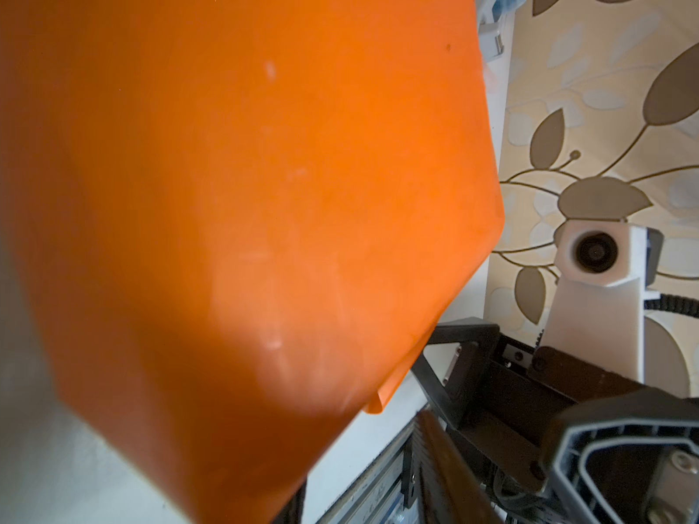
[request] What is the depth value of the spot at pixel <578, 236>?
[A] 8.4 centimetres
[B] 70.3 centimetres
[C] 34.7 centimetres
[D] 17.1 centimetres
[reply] [D]
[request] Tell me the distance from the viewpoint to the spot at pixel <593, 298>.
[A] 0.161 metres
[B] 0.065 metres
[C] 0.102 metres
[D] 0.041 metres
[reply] [A]
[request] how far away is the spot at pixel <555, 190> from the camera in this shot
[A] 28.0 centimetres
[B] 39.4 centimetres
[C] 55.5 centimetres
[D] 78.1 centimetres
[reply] [C]
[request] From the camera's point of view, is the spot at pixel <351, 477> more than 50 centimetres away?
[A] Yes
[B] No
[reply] [B]
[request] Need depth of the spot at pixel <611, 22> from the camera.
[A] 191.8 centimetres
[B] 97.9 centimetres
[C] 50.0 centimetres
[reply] [C]
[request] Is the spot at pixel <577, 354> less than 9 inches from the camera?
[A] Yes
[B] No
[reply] [A]
